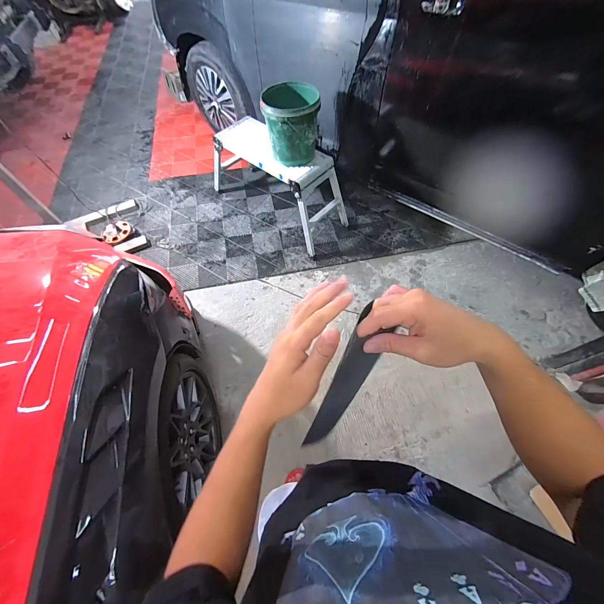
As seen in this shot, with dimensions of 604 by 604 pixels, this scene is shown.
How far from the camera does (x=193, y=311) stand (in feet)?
5.755

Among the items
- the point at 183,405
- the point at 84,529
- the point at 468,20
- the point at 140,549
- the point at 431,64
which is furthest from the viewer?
the point at 431,64

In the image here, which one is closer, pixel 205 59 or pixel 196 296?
pixel 196 296

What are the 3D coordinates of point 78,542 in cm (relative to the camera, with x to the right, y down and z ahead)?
(-42.7, 45.9, 53.7)

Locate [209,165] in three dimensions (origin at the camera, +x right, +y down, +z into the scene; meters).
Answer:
(-0.819, -1.206, 2.501)

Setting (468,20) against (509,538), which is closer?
(509,538)

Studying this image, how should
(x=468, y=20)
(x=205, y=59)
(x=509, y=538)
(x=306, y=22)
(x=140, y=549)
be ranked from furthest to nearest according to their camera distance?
(x=205, y=59), (x=306, y=22), (x=468, y=20), (x=140, y=549), (x=509, y=538)

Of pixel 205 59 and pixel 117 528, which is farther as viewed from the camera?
pixel 205 59

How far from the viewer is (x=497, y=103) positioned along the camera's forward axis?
1.443m

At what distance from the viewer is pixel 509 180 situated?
5.157ft

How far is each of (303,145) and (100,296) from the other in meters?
1.256

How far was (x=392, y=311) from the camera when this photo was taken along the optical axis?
0.288m

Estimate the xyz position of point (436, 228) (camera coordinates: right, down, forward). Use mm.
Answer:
(1004, -548, 2109)

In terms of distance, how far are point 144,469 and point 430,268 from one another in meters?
1.840

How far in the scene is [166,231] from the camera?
2090 mm

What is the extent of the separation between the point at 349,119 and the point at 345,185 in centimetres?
45.0

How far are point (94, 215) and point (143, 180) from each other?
22.53 inches

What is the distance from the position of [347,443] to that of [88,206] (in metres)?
2.506

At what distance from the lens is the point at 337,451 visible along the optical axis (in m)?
1.324

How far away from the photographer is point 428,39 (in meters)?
1.235

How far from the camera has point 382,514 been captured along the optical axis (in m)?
0.356

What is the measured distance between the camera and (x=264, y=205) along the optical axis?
7.307ft

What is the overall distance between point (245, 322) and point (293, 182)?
883 mm
